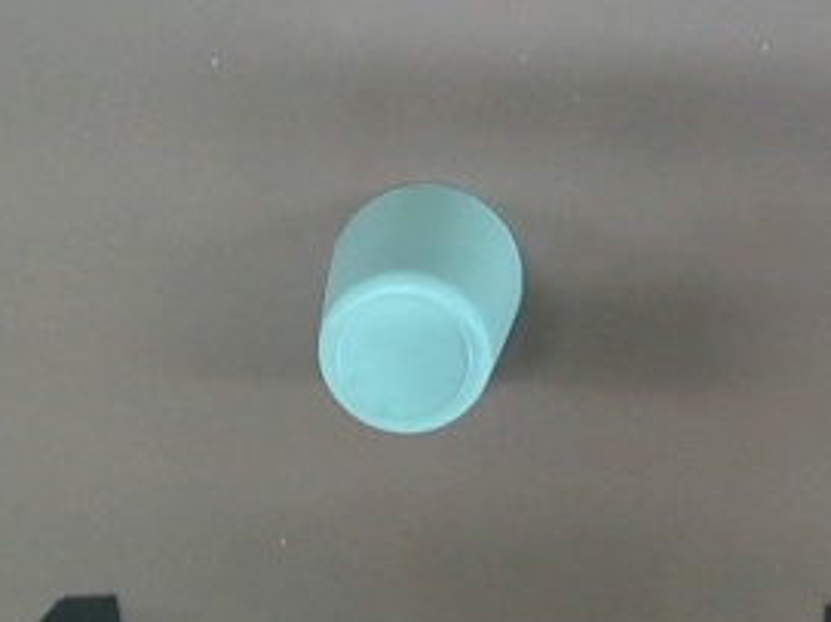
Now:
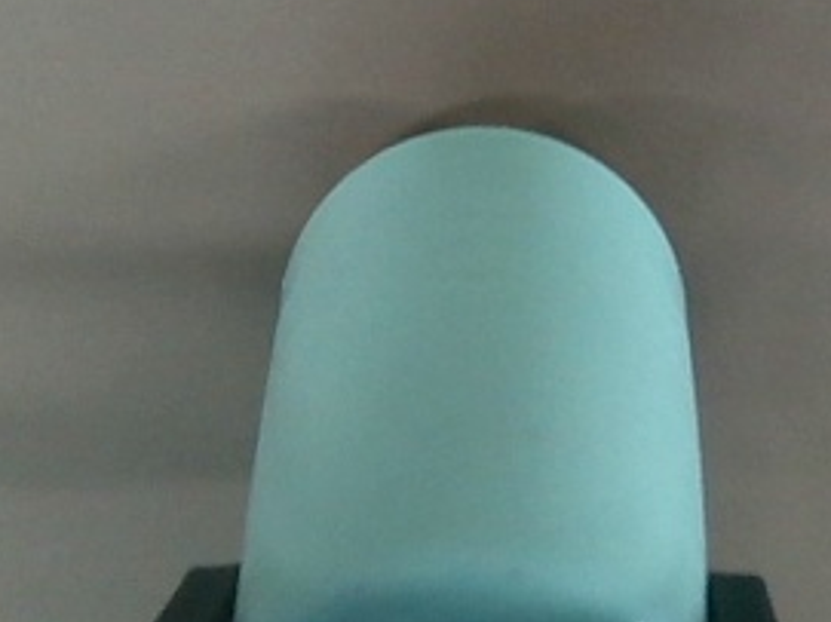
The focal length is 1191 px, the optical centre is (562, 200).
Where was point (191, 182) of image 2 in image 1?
[278, 181]
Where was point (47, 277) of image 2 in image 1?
[203, 228]
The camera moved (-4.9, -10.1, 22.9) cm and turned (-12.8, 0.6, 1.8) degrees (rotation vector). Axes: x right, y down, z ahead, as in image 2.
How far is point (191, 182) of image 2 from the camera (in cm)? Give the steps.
Same point in image 1: (278, 181)
Lens distortion: small
With the camera's turn undone = (278, 181) rotated by (12.8, -0.6, -1.8) degrees = (252, -81)
Shift in y = -81 − 182 = -263 px
Pixels from centre = -81 − 200 = -281 px
Depth = (focal length × move down − pixels from centre × move ahead) ÷ shift = (1191 × (-10.1) − (-281) × 22.9) ÷ (-263) = (-12029.1 − (-6434.9)) ÷ (-263) = -5594.2 ÷ (-263) = 21.3 cm
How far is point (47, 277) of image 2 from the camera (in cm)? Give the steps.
Same point in image 1: (203, 228)
Lens distortion: small
With the camera's turn undone = (203, 228) rotated by (12.8, -0.6, -1.8) degrees = (179, -30)
Shift in y = -30 − 277 = -307 px
Pixels from centre = -30 − 200 = -230 px
Depth = (focal length × move down − pixels from centre × move ahead) ÷ shift = (1191 × (-10.1) − (-230) × 22.9) ÷ (-307) = (-12029.1 − (-5267)) ÷ (-307) = -6762.1 ÷ (-307) = 22.0 cm
